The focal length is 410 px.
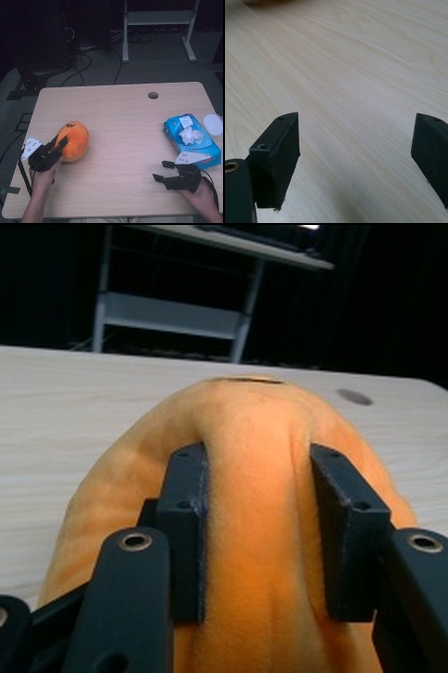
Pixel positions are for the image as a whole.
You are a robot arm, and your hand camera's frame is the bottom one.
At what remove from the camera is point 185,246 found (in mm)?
1904

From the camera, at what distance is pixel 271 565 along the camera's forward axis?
84mm

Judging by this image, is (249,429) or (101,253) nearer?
(249,429)

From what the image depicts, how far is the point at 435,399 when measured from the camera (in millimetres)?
630

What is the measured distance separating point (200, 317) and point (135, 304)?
338mm

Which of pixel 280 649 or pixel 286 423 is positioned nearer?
pixel 280 649

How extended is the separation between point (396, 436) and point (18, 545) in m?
0.399

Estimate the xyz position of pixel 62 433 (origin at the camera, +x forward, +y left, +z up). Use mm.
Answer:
(308, 124, 12)

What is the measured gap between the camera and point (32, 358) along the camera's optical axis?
408 mm

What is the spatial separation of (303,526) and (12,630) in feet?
0.194

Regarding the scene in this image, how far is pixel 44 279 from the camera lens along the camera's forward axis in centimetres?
151.4

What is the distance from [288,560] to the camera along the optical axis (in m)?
0.085

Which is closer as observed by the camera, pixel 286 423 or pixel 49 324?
pixel 286 423

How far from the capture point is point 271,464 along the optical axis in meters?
0.095

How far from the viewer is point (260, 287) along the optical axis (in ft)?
6.622

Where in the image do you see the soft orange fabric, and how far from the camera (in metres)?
(262, 421), 0.108 metres

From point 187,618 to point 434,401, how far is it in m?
0.637

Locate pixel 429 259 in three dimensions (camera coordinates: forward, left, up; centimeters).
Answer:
(145.5, -74.0, 68.0)
